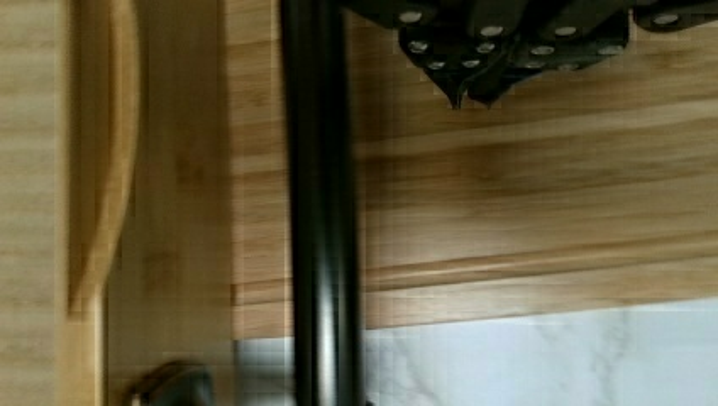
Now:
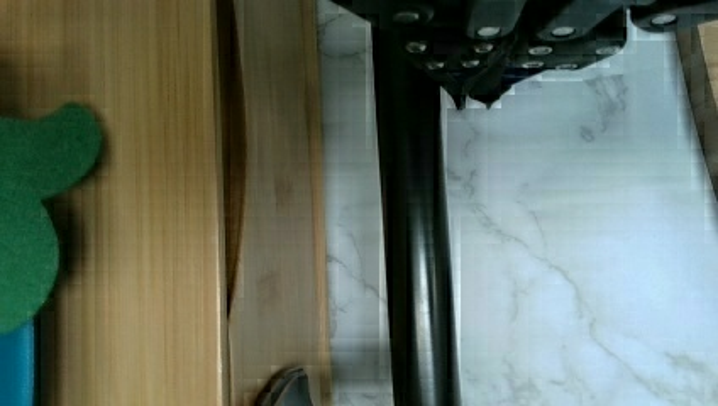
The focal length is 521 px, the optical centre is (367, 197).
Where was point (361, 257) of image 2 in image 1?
out of view
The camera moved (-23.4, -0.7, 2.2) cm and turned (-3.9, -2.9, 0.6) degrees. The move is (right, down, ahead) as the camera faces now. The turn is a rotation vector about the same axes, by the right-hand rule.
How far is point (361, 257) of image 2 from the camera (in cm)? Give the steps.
Same point in image 1: out of view, so can't triangulate
Depth ≈ 26.1 cm
